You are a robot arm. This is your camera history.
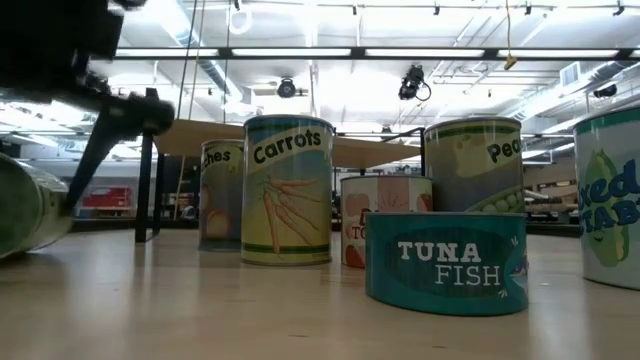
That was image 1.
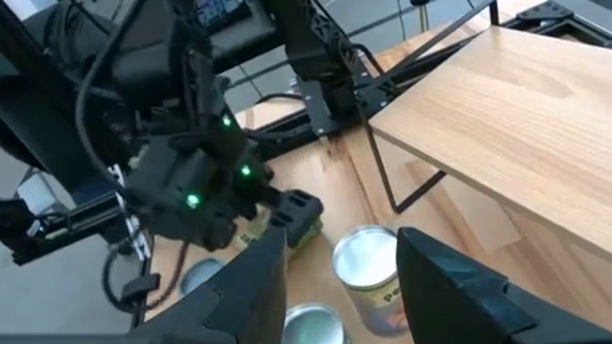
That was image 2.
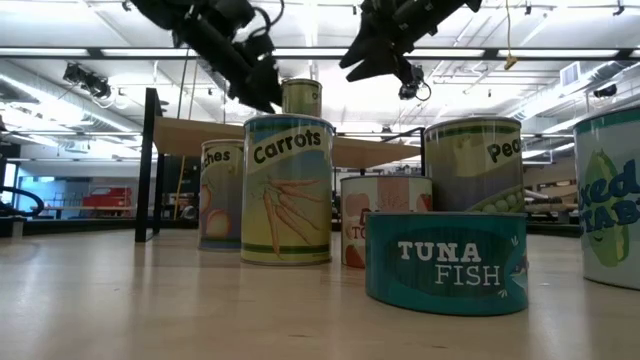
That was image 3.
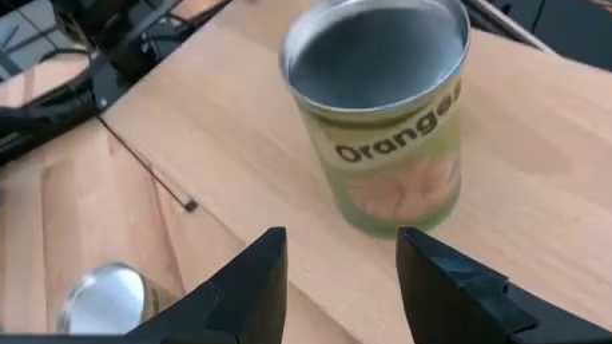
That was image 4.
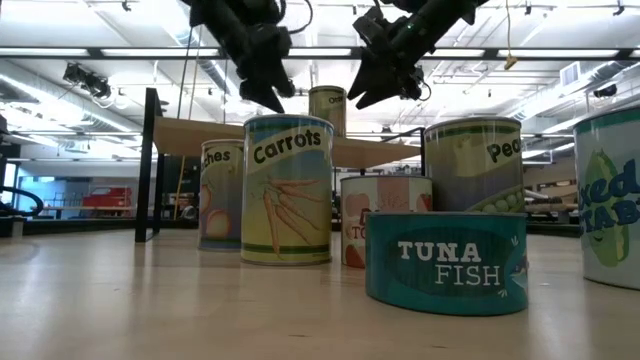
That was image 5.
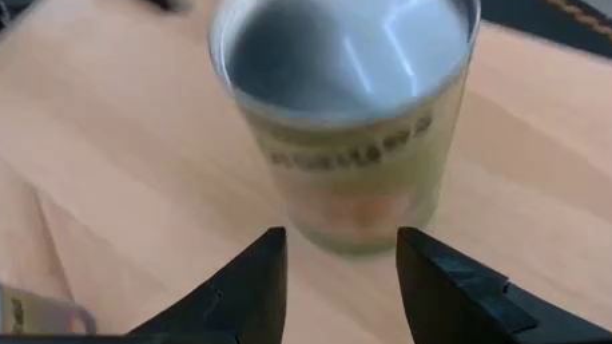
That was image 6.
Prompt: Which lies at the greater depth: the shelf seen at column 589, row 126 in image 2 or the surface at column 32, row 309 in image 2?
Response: surface at column 32, row 309 in image 2

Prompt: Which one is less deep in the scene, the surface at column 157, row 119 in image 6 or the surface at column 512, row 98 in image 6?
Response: surface at column 512, row 98 in image 6

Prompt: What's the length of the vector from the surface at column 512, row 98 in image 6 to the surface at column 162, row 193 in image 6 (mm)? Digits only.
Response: 173

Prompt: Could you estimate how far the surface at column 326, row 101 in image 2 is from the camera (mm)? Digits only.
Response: 699

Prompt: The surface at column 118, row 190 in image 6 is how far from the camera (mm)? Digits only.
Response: 216

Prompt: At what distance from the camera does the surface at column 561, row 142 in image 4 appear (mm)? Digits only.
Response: 220

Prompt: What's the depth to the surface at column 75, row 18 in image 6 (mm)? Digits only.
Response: 286

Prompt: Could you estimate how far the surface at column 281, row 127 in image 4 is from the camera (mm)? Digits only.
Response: 275

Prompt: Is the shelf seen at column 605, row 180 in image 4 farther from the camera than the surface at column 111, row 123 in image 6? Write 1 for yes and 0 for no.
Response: 0

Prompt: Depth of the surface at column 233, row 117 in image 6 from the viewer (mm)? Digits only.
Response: 226

